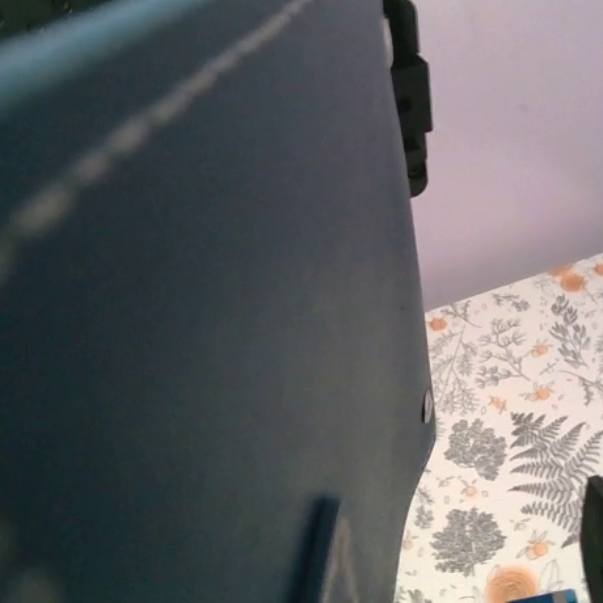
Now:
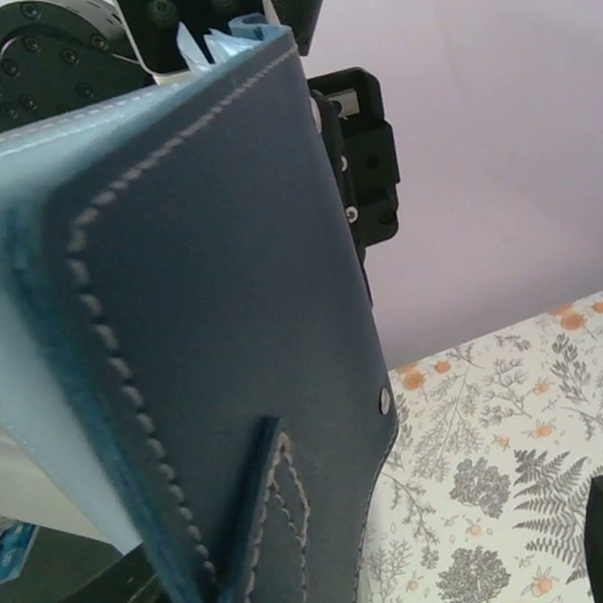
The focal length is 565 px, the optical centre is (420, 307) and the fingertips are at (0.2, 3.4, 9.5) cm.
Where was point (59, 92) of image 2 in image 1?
[31, 5]
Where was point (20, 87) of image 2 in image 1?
out of view
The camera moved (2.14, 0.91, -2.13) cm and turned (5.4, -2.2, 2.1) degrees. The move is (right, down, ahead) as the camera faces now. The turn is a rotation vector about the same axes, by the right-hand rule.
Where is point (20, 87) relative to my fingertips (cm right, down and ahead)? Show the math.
Same point in image 1: out of view, so can't triangulate
Depth ≈ 23.5 cm
Right of the camera ≈ -16.9 cm
Down from the camera ≈ -9.3 cm
From the fingertips = (right, down, depth) - fingertips = (-16.9, -9.3, 23.5) - (0.2, 3.4, 9.5) = (-17.1, -12.7, 14.0) cm
Between the fingers? no
